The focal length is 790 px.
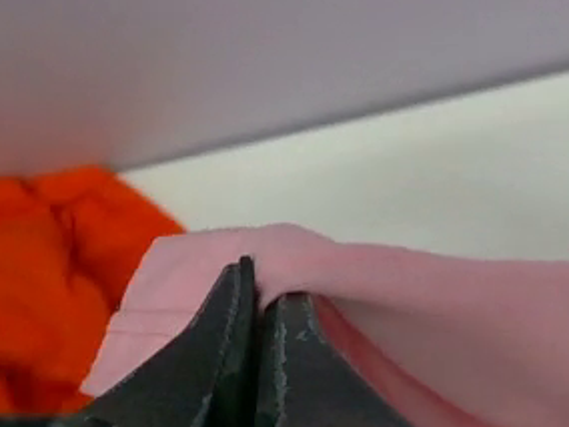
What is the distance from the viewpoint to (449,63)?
19.57 inches

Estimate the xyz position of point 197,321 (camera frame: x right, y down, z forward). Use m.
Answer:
(-0.013, 0.016, 0.114)

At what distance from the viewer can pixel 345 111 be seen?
529 mm

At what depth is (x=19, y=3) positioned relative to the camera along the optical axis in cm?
38.6

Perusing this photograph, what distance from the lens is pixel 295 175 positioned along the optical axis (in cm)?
52.7

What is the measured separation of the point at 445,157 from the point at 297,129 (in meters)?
0.103

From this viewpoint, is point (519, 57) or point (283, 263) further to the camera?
point (519, 57)

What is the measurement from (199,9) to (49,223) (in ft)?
0.583

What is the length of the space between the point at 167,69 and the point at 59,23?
0.072 metres

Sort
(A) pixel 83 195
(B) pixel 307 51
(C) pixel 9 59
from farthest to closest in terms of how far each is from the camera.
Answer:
(A) pixel 83 195
(B) pixel 307 51
(C) pixel 9 59

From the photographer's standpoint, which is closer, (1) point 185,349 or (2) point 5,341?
(1) point 185,349

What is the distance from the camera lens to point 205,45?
1.451ft

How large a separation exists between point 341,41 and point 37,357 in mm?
253

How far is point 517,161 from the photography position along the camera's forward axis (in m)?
0.506

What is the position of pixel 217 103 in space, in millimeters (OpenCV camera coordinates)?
(-42, -70, 497)

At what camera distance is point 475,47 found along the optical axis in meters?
0.486

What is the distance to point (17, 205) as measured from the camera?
51.2cm

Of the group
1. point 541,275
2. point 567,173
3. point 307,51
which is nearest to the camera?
point 541,275

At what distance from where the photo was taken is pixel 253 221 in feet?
1.705

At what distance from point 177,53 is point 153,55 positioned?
0.014 meters

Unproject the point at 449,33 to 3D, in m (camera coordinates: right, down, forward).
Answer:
(0.100, -0.109, 0.468)

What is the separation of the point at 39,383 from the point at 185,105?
18.8 centimetres

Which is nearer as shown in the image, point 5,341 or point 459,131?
point 5,341
